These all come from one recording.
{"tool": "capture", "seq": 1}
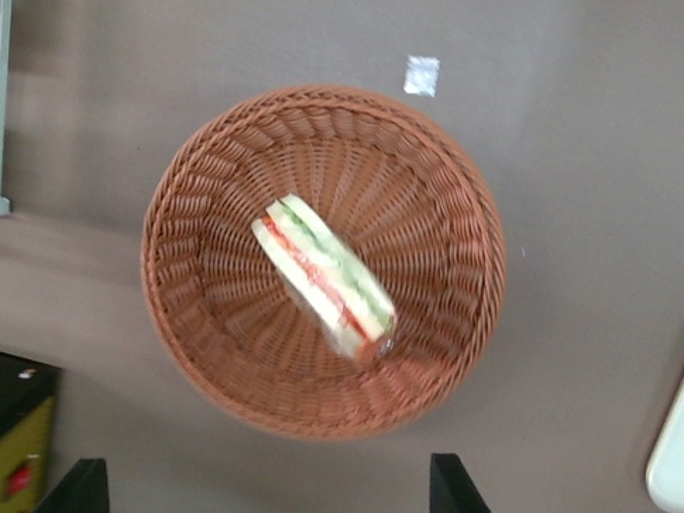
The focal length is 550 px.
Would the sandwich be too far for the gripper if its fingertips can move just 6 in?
Yes

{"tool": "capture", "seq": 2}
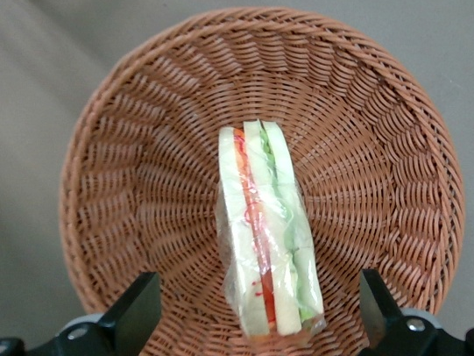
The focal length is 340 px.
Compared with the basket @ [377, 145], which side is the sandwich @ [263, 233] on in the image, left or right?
Left

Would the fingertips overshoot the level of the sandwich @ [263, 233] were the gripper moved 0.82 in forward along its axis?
No

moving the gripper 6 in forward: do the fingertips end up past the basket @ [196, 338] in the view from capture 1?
No

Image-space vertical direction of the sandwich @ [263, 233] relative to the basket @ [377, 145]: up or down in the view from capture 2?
Down

